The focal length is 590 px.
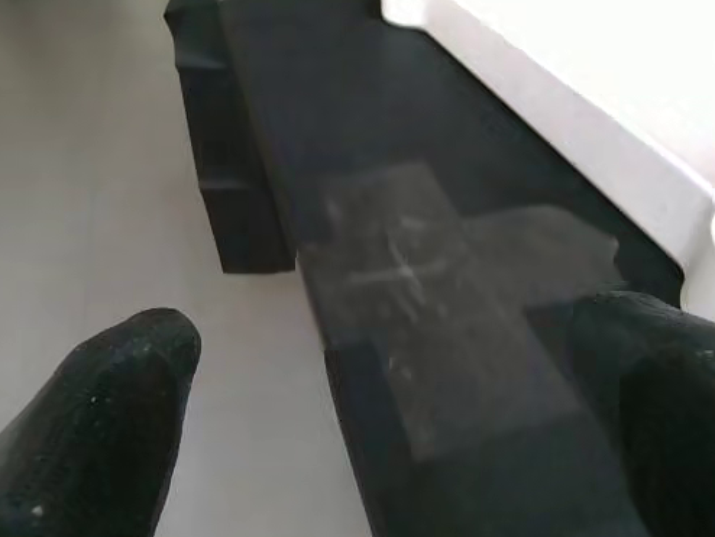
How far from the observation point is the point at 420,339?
22.2 centimetres

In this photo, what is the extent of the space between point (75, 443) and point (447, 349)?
0.166m

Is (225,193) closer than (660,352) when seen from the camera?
No

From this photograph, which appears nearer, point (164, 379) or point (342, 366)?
point (164, 379)

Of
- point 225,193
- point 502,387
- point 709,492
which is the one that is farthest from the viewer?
point 225,193

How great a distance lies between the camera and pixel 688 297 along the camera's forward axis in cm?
21.4

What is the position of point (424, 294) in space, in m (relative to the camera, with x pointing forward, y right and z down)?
(0.238, 0.027, 0.010)

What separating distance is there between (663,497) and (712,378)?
18 mm

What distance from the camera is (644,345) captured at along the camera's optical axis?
0.082 m

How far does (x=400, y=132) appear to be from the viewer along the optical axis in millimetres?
325

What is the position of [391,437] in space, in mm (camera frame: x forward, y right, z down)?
(193, 11, 55)

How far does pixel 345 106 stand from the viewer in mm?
347

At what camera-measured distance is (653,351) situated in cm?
8.0

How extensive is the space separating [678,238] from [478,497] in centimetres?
12.6

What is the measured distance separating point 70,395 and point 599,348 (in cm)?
7.6

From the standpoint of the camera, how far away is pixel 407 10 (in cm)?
41.4

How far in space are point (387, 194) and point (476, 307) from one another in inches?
3.16

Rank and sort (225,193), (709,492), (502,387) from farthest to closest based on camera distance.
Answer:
(225,193), (502,387), (709,492)

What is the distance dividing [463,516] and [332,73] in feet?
0.956

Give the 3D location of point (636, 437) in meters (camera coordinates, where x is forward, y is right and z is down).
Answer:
(0.082, 0.038, 0.023)

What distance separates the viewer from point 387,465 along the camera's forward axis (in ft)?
0.611

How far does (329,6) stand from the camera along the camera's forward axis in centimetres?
46.2

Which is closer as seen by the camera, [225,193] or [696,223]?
[696,223]
